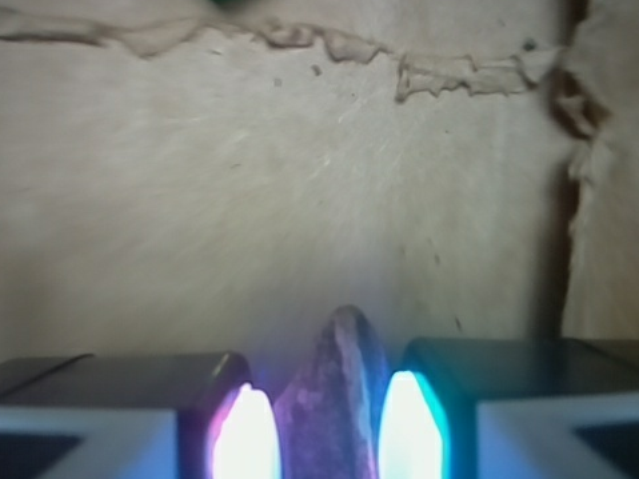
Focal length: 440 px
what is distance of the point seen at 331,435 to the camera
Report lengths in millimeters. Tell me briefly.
That's 75 mm.
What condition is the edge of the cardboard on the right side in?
Torn and ragged
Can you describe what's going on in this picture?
A gripper with two dark jaws and bright glowing patches reaches in from the bottom, with a purplish object that narrows to a rounded tip between them. Beyond it is a pale brown, cardboard-like surface with ragged, peeling strips along the top and right. A few small dark specks are scattered on the surface, and a bit of something dark green shows at the top edge.
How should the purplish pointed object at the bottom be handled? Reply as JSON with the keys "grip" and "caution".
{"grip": "close gently on both sides of it", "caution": "it is partly out of view and its material is unclear, so use light force at first"}
